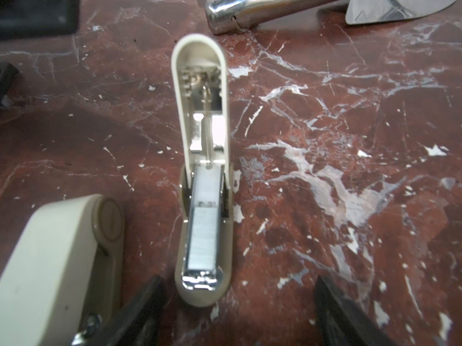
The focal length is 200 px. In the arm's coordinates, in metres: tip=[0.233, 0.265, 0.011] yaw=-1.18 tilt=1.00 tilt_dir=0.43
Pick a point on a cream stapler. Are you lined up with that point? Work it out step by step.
Cream stapler: pixel (203, 189)
Going straight down, the gripper lands at: (235, 285)
Offset right in the image ~ -0.014 m
Offset up in the image ~ 0.039 m
Image right, in the arm's axes = (cos(yaw), sin(yaw)) = (cos(-1.18), sin(-1.18)) = (0.381, -0.925)
Image up, in the arm's axes = (-sin(yaw), cos(yaw)) = (0.925, 0.381)
Move = offset right * image right + offset up * image up = -0.014 * (0.381, -0.925) + 0.039 * (0.925, 0.381) = (0.031, 0.028) m
Goal = tip + move = (0.233, 0.265) + (0.031, 0.028) = (0.264, 0.293) m
Distance to move = sqrt(0.031**2 + 0.028**2) = 0.042 m
Lined up (within 0.02 m)? 0.042 >= 0.02, so no
